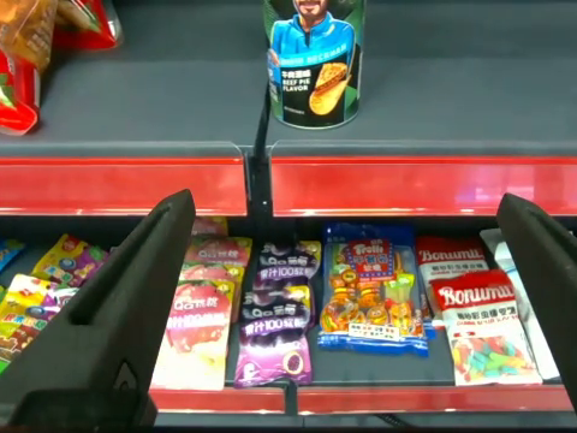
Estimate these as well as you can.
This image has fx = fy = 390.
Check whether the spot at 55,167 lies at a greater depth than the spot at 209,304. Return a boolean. False
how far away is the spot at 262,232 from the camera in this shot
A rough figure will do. 73 cm
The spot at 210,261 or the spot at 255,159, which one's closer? The spot at 255,159
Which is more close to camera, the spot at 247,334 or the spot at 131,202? The spot at 131,202
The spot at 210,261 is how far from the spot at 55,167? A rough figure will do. 42 cm
